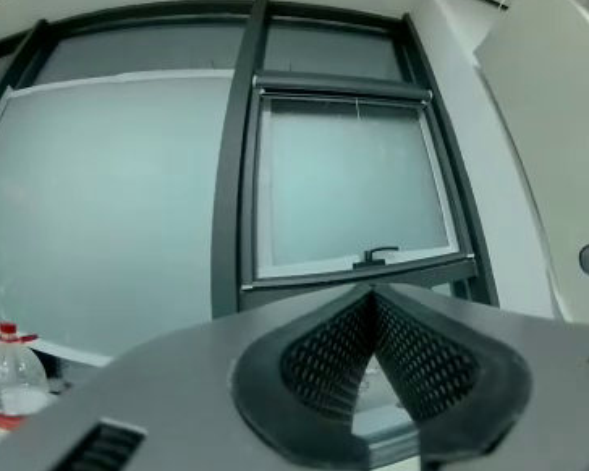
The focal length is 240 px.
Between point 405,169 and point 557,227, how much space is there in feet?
2.09

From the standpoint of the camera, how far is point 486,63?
556 mm

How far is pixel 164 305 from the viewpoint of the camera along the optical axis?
834mm

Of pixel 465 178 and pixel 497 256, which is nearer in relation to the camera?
pixel 497 256

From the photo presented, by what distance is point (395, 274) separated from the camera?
0.80 m

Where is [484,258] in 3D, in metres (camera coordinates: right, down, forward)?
(0.696, 0.125, 0.755)

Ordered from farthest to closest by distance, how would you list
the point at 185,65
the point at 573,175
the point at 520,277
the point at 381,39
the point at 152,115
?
the point at 381,39 → the point at 185,65 → the point at 152,115 → the point at 520,277 → the point at 573,175

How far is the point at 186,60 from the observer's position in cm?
107.0

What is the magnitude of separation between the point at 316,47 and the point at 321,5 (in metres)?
0.31

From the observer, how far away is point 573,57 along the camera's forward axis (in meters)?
0.24

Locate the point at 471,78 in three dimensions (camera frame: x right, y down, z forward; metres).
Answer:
(0.681, -0.609, 0.657)

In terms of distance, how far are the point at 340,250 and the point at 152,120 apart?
92.9 cm

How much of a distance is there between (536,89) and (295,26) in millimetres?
1364

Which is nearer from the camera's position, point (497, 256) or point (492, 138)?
point (492, 138)

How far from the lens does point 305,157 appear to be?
0.95 m

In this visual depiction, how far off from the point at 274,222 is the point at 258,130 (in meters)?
0.36

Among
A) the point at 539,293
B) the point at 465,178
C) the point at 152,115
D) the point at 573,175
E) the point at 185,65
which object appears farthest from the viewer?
the point at 185,65

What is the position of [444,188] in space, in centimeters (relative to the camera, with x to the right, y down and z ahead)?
(62.0, -17.7, 88.1)

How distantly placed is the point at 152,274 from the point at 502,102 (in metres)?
1.33

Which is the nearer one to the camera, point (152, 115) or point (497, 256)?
point (497, 256)

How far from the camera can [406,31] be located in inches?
41.13

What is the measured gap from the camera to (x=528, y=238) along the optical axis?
0.55 meters

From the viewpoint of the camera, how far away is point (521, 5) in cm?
31.5
